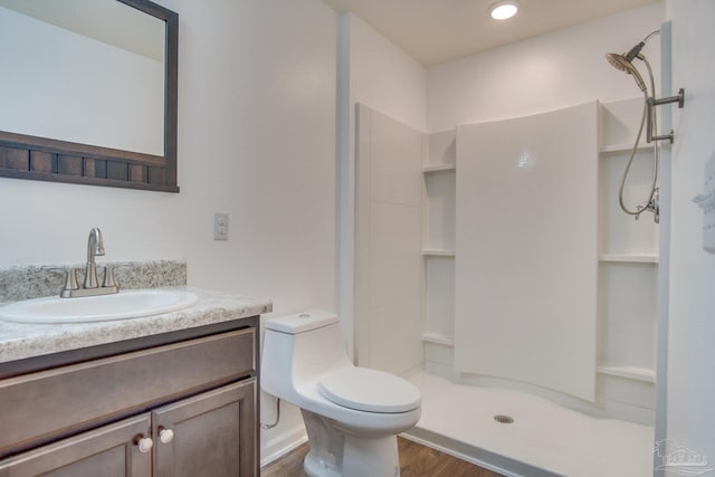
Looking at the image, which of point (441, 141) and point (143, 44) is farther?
point (441, 141)

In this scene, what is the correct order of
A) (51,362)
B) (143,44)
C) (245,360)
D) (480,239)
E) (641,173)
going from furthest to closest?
(480,239) → (641,173) → (143,44) → (245,360) → (51,362)

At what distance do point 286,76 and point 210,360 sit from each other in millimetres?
1429

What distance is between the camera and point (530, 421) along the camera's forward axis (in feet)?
7.04

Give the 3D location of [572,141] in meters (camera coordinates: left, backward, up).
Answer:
(-1.25, -2.23, 0.57)

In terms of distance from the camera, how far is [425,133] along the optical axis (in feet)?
9.44

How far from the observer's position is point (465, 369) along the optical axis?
8.57 ft

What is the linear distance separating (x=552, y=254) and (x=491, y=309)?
524 mm

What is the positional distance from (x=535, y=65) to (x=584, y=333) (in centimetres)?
169

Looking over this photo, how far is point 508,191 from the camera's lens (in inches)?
96.8

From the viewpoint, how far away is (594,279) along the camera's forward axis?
217 cm

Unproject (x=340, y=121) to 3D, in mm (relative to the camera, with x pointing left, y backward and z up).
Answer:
(100, -2205, 676)

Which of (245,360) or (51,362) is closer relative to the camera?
(51,362)

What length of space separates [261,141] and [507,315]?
6.04 feet

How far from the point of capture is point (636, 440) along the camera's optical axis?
1946mm

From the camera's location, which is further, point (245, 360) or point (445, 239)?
point (445, 239)

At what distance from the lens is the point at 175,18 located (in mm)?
1438

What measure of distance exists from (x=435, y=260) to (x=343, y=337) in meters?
1.01

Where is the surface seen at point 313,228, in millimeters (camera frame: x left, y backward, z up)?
(237, -2059, 54)

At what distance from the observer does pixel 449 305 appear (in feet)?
9.15

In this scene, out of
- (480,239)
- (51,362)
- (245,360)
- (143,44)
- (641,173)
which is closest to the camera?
(51,362)

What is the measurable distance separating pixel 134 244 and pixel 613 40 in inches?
106

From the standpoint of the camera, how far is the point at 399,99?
2627mm
